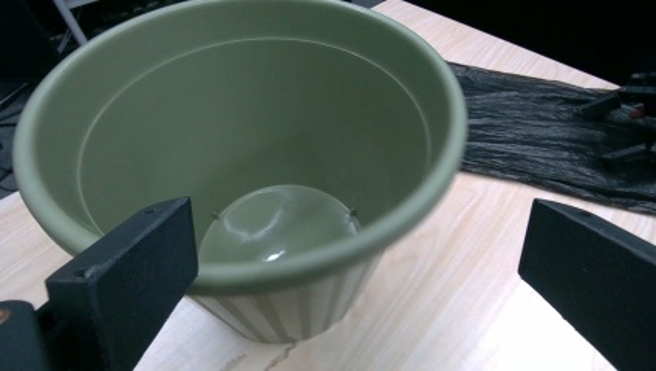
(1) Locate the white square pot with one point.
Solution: I don't see the white square pot anywhere in the frame.
